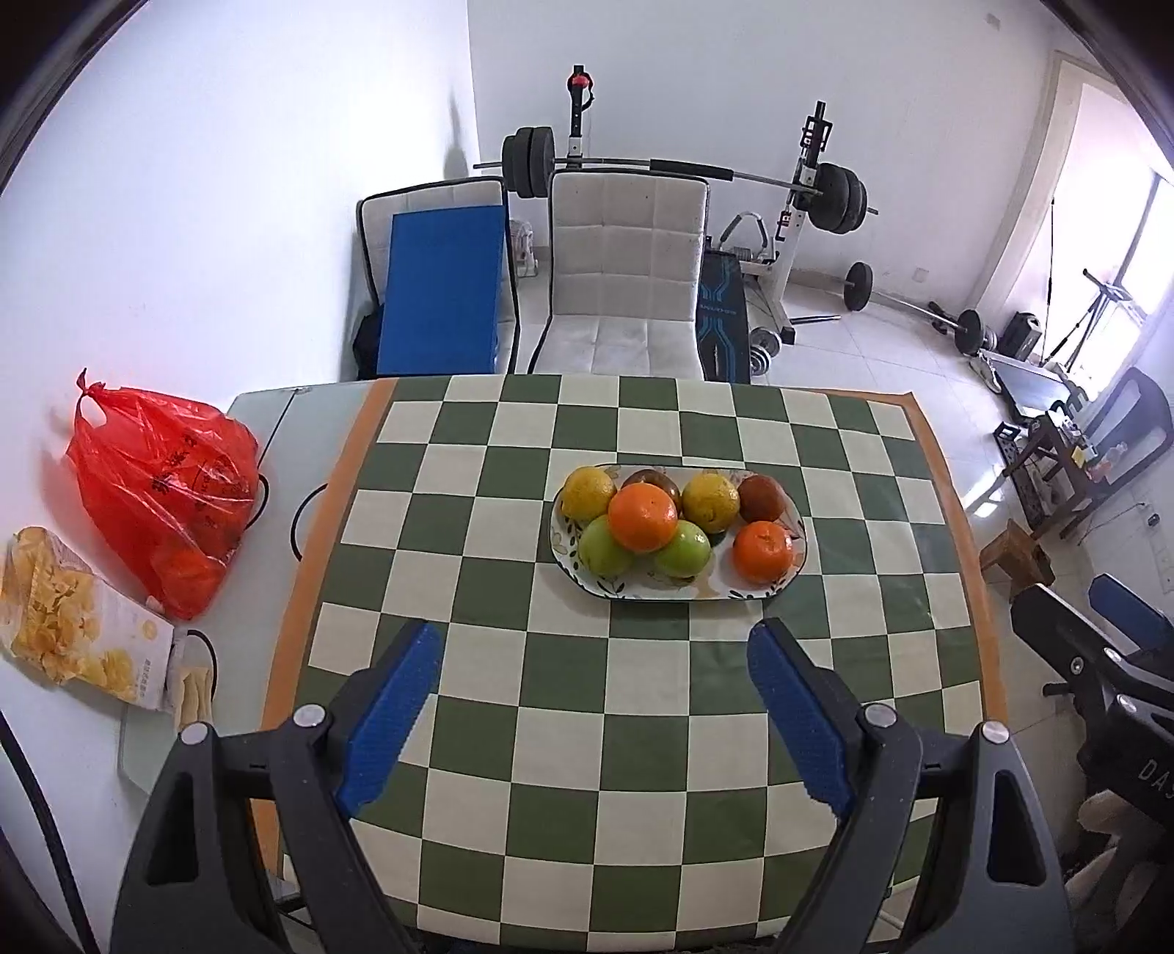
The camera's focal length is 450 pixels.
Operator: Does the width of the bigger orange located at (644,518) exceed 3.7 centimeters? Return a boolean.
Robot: true
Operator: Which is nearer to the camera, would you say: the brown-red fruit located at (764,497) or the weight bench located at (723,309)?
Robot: the brown-red fruit
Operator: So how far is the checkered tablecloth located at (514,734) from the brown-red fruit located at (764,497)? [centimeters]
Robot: 32.7 centimeters
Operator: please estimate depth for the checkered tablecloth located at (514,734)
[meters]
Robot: 0.357 meters
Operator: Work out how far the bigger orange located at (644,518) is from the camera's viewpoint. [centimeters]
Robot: 36.8 centimeters
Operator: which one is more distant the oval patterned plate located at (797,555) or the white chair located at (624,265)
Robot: the white chair
